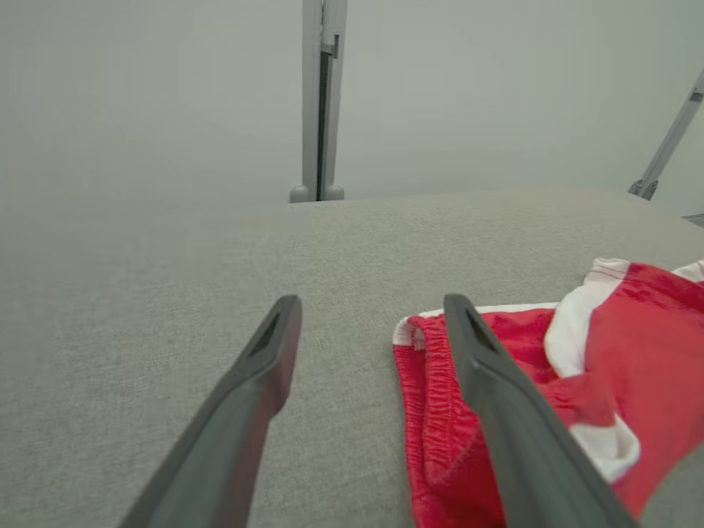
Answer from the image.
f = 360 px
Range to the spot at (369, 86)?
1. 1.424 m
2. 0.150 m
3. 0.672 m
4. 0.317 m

3.

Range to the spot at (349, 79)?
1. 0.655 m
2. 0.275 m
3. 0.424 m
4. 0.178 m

1.

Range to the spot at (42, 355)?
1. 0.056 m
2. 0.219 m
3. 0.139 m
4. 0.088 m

2.

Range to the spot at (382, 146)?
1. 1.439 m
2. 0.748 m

2.

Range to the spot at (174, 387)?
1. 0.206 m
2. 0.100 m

1.

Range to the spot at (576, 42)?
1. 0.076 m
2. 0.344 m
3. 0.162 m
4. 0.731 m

4.

